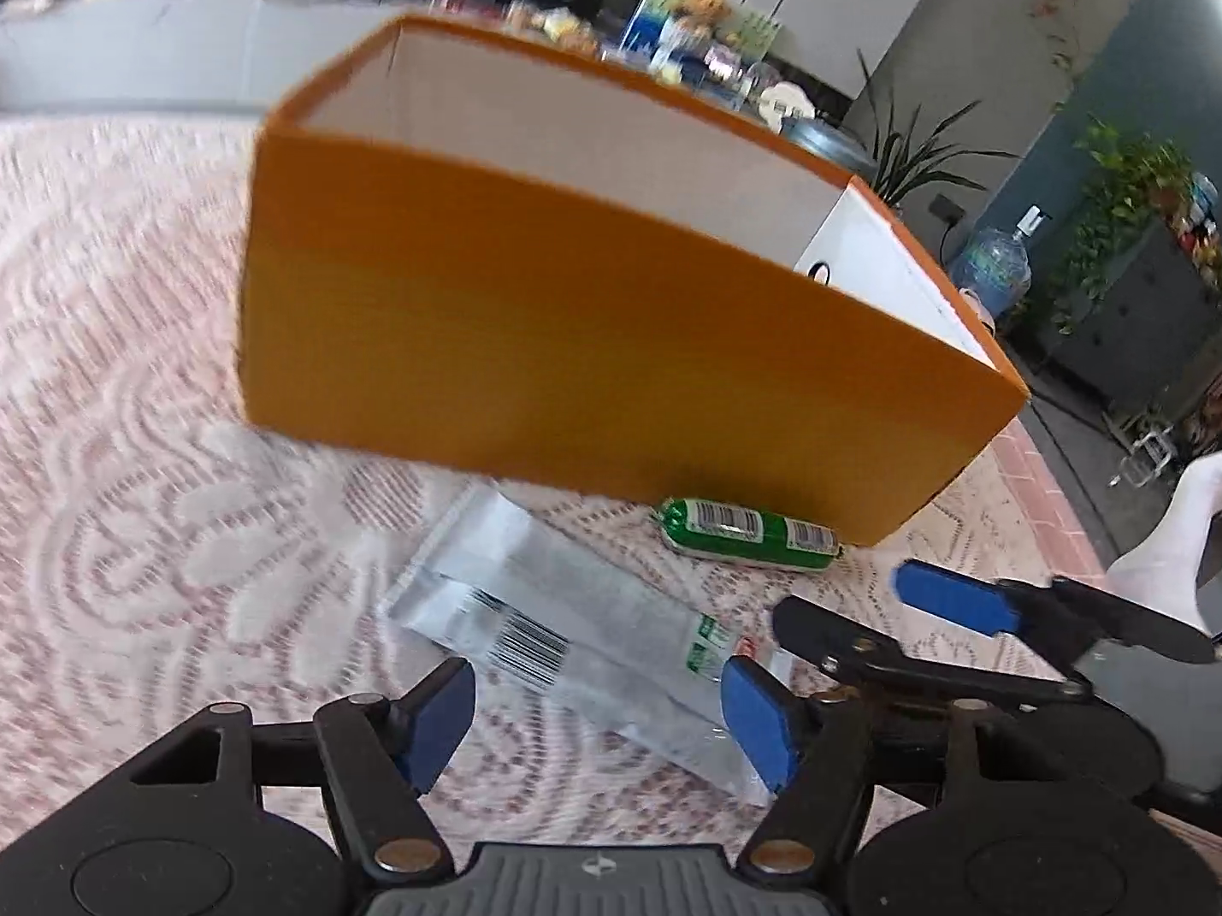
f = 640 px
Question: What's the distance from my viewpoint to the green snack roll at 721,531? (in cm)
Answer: approximately 23.4 cm

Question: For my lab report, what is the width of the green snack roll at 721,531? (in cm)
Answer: approximately 2.0 cm

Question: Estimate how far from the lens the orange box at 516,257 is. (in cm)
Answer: approximately 16.0 cm

